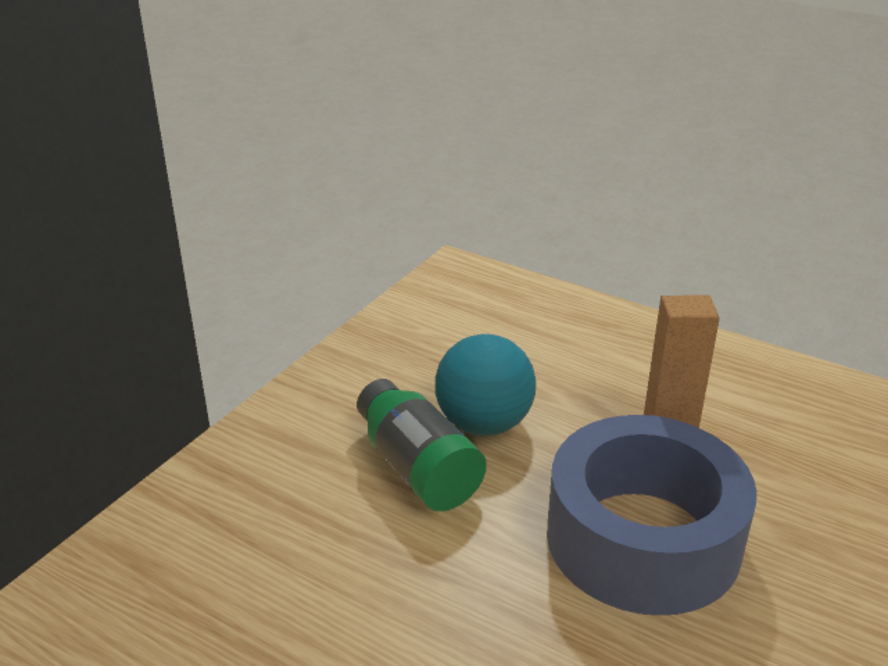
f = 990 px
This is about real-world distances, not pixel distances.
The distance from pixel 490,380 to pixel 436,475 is 7.4cm.
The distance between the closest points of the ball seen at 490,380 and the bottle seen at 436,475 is 0.5cm.
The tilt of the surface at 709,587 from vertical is 0 degrees.
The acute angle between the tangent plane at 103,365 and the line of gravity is 0 degrees.
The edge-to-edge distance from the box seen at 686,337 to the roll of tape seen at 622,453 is 1.0cm.
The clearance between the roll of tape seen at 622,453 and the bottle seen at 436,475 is 4.2cm.
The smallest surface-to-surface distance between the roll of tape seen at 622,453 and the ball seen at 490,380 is 4.9cm.
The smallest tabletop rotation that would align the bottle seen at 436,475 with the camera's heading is 33 degrees.
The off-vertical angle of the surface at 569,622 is 90 degrees.
